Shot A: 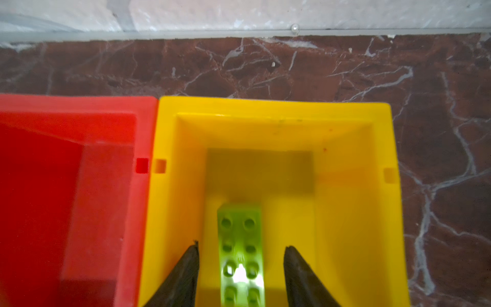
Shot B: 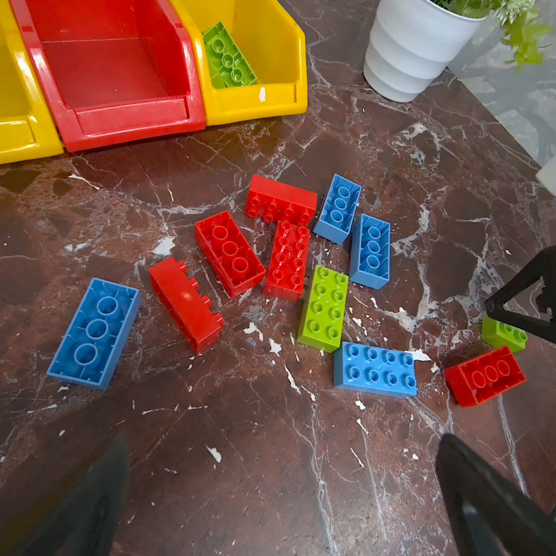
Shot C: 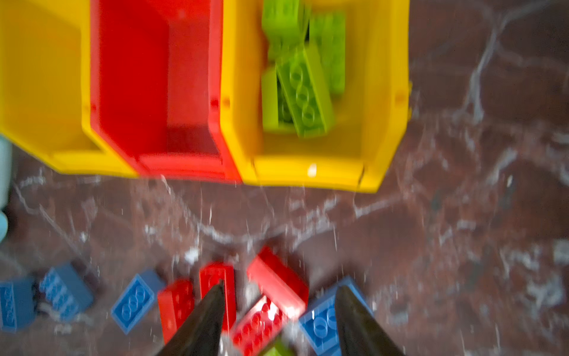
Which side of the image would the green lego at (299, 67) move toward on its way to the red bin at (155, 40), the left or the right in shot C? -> left
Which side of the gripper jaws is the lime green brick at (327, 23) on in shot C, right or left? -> right
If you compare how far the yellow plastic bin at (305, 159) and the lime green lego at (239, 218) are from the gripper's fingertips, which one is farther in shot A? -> the yellow plastic bin
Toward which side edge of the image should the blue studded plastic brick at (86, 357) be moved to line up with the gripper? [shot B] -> right
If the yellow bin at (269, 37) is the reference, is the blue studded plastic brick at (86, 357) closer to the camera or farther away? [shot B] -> closer
